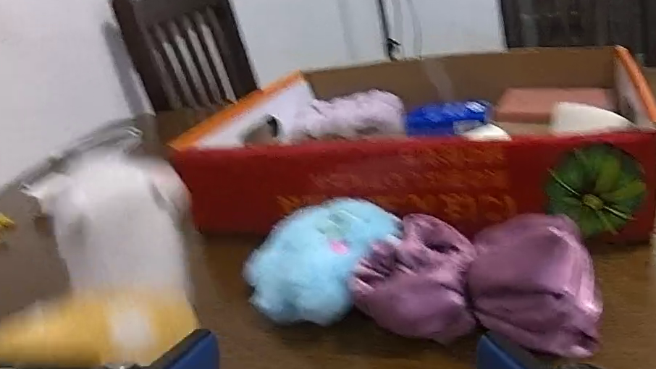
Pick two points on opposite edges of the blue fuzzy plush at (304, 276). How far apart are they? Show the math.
Physical span: about 8.1 cm
Endpoints: (274, 322), (356, 199)
Span in pixels = sqrt((356 - 274)^2 + (322 - 199)^2) = 148 px
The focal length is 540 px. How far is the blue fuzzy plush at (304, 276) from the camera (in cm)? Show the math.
Depth = focal length * physical span / span in pixels = 540 * 8.1 / 148 = 29.6 cm
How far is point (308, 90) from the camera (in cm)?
55.6
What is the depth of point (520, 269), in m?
0.213
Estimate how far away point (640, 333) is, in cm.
22.4
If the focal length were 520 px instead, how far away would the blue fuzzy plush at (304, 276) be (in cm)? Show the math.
Depth = focal length * physical span / span in pixels = 520 * 8.1 / 148 = 28.5 cm
